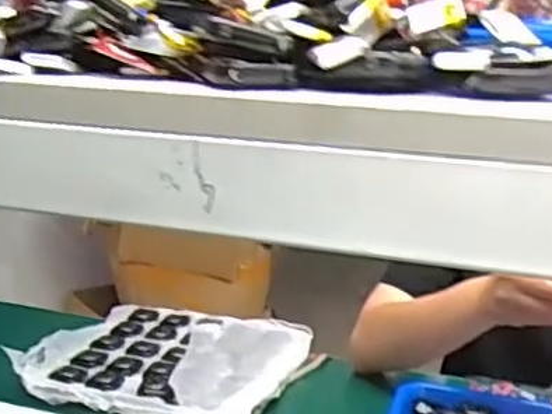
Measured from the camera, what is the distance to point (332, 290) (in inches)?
104.24

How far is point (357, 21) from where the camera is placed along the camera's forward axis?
1.124 feet

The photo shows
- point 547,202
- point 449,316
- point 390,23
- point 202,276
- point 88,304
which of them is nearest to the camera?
point 547,202

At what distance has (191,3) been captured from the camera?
0.380m

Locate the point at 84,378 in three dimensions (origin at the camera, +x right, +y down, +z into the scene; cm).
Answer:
(-21.8, 19.6, 95.2)

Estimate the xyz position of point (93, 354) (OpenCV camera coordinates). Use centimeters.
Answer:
(-22.4, 18.2, 102.4)

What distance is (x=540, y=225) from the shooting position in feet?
1.042

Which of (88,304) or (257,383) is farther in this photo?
(88,304)

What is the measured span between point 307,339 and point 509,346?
0.807ft

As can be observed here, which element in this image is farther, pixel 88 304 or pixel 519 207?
pixel 88 304

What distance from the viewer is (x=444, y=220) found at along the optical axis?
1.071 feet

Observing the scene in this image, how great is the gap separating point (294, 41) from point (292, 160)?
0.159 ft

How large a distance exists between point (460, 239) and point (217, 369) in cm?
69.3

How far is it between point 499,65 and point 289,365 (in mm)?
739

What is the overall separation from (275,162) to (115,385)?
677 millimetres

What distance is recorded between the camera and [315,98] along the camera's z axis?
32.4cm

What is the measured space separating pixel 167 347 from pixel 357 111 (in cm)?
77.8

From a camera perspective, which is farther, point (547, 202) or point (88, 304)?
point (88, 304)

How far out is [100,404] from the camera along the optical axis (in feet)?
2.960

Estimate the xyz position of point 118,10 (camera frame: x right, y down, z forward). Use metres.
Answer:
(-0.069, -0.086, 0.368)

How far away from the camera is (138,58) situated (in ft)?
1.204

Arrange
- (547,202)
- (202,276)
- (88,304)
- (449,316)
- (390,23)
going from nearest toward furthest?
(547,202) < (390,23) < (449,316) < (202,276) < (88,304)

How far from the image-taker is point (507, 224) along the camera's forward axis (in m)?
0.321
